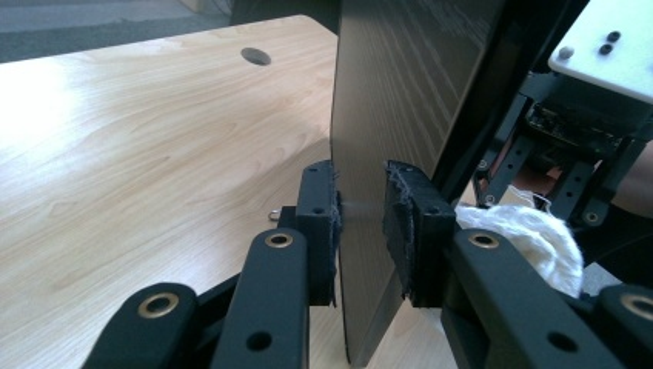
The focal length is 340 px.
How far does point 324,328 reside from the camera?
286 mm

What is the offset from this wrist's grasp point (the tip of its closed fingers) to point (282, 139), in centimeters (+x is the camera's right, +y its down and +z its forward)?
(-6.5, -6.0, 31.4)

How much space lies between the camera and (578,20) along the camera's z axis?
0.152 m

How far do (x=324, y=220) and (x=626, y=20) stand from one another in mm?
166

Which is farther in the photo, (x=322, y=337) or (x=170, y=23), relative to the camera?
(x=170, y=23)

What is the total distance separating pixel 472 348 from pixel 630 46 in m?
0.156

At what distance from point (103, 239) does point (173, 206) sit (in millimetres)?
60

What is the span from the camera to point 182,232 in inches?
11.54

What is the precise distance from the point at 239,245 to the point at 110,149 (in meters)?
0.157

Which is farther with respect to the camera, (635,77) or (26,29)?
(26,29)

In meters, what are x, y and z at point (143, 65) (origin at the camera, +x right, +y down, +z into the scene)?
(-0.230, -0.150, 0.418)

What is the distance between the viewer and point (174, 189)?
31.9 centimetres

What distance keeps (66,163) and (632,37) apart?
1.293ft

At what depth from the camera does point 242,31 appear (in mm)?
570

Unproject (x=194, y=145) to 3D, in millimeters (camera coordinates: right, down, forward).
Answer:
(-144, -43, 364)

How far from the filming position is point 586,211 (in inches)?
7.12

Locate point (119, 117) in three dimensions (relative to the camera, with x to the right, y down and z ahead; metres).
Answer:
(-0.218, -0.071, 0.350)

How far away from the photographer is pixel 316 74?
0.566 m

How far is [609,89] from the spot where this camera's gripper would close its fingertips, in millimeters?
135

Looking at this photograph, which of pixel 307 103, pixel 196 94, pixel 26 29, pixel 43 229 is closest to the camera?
pixel 43 229

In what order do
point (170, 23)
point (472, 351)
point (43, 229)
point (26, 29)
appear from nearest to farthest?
point (472, 351) < point (43, 229) < point (26, 29) < point (170, 23)

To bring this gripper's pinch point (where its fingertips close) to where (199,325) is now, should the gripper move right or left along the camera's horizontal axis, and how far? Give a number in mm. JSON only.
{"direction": "left", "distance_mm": 33}

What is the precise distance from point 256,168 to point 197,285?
0.148m

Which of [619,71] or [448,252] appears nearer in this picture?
[448,252]

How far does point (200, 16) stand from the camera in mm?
1845

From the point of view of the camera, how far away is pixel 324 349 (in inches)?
10.80

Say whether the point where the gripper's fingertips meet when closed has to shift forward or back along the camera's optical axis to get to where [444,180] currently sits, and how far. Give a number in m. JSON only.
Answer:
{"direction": "back", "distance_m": 0.023}
